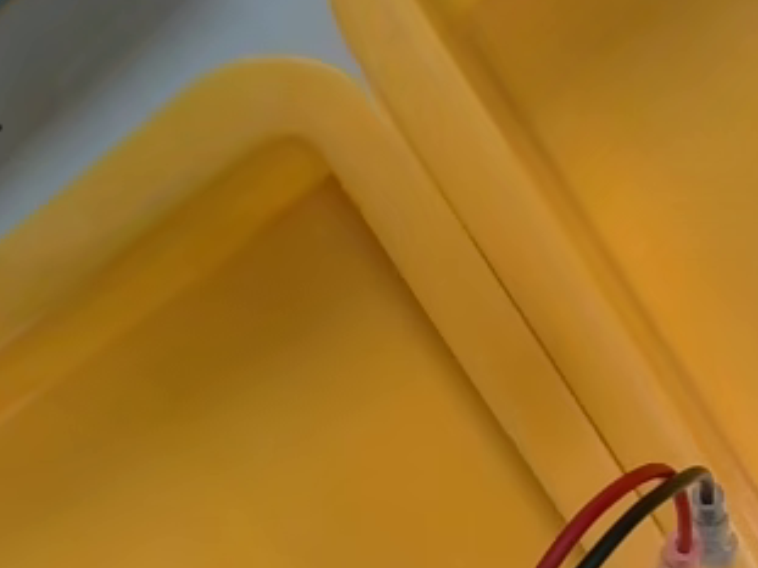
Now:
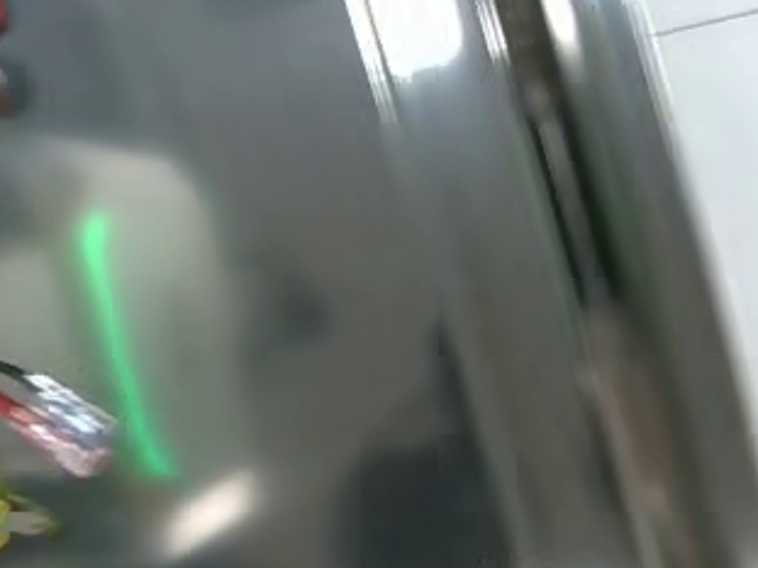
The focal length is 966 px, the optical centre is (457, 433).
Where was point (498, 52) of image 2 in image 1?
out of view
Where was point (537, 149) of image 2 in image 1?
out of view
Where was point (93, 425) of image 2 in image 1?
out of view
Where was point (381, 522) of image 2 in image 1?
out of view
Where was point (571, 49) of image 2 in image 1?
out of view
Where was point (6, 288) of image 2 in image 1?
out of view
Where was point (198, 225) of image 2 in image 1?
out of view
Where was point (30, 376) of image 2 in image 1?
out of view
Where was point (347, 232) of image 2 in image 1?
out of view
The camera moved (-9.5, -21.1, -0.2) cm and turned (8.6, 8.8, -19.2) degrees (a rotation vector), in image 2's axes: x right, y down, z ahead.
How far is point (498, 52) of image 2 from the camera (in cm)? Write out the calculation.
In image 1: out of view, so can't triangulate
Depth: about 22.9 cm
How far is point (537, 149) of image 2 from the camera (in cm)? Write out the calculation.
In image 1: out of view, so can't triangulate
Depth: about 23.2 cm
